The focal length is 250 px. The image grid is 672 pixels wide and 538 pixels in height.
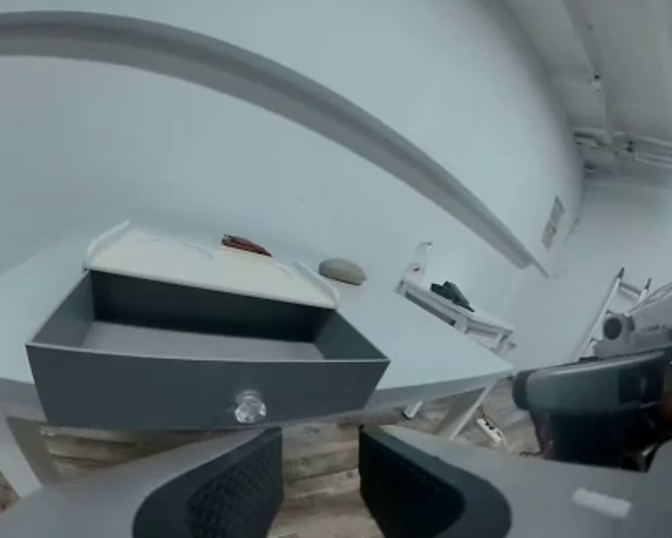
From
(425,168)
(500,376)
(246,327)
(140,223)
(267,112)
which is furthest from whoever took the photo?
(425,168)

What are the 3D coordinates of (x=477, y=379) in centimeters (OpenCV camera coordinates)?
(27.2, 20.2, 41.0)

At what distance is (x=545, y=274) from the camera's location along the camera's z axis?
2.771m

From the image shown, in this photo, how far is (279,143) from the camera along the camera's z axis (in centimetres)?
112.6

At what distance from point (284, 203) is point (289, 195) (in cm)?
4.7

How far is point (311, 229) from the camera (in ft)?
4.369

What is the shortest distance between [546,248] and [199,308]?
11.197ft

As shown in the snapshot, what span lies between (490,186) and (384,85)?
1.065 m

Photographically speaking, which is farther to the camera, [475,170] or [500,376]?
[475,170]

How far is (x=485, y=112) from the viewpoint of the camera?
1.442m

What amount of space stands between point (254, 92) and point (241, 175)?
1.249ft

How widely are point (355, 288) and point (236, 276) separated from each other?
0.581 meters

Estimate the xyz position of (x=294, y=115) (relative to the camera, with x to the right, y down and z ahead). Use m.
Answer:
(-0.188, -0.728, 1.113)

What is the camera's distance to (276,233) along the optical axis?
1252 millimetres

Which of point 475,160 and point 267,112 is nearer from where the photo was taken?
point 267,112

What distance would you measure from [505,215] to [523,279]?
4.269 ft

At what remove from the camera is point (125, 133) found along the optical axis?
80.4cm

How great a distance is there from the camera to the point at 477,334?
1.441 metres

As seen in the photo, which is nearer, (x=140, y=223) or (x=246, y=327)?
(x=246, y=327)

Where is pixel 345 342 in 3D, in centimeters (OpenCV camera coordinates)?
(1.0, 7.3, 24.0)

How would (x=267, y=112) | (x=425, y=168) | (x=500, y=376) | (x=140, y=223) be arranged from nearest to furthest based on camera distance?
(x=500, y=376) < (x=140, y=223) < (x=267, y=112) < (x=425, y=168)

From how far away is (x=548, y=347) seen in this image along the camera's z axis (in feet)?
8.506

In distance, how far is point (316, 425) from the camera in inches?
41.66
